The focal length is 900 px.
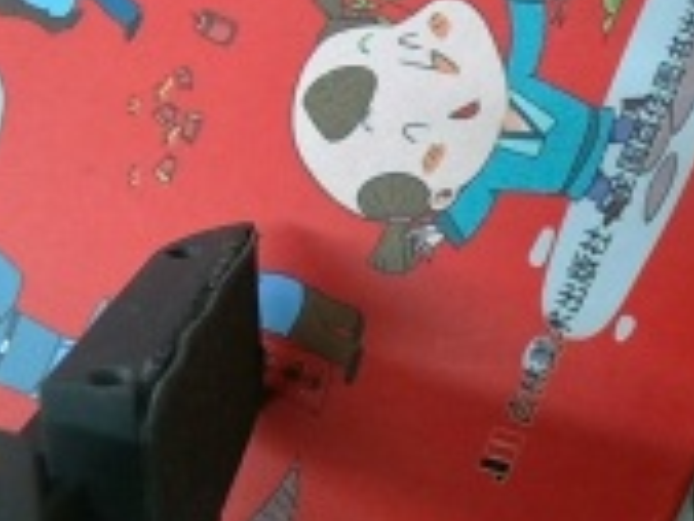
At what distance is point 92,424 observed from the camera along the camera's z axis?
0.07m

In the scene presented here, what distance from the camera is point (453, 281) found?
0.325 ft

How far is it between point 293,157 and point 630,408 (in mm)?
47

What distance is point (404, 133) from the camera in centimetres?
10.2

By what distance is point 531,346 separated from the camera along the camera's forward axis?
0.314ft

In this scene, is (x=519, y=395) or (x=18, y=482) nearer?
(x=18, y=482)

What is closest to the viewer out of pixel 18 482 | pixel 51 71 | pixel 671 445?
pixel 18 482

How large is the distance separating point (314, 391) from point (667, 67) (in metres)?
0.05

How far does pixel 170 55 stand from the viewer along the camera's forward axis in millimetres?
113

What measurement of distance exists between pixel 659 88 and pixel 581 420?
3.7cm

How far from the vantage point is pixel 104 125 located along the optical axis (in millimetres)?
115

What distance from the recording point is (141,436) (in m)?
0.07

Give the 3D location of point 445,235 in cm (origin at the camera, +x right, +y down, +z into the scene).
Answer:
(1.1, -0.3, 10.0)

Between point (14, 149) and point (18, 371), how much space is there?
28 millimetres

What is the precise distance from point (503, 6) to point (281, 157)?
0.102ft

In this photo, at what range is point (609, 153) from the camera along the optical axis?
95 millimetres

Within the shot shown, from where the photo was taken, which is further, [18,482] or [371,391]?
[371,391]

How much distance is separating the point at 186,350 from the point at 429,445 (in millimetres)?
34

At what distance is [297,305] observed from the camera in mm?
104

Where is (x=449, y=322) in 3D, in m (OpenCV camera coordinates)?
(0.012, 0.007, 0.099)

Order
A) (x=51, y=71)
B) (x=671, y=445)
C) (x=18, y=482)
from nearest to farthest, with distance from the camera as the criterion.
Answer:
(x=18, y=482) < (x=671, y=445) < (x=51, y=71)

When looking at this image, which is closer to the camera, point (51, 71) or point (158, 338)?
point (158, 338)

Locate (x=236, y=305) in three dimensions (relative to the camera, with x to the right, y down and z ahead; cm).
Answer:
(-1.1, 0.4, 9.0)
